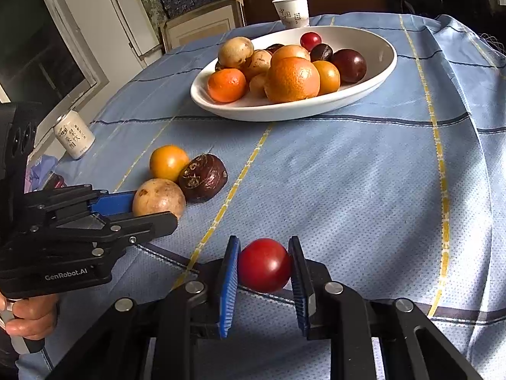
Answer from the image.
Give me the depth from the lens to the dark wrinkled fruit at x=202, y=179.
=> 178 mm
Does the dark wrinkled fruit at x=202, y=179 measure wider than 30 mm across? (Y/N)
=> Y
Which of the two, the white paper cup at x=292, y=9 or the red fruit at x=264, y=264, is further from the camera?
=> the white paper cup
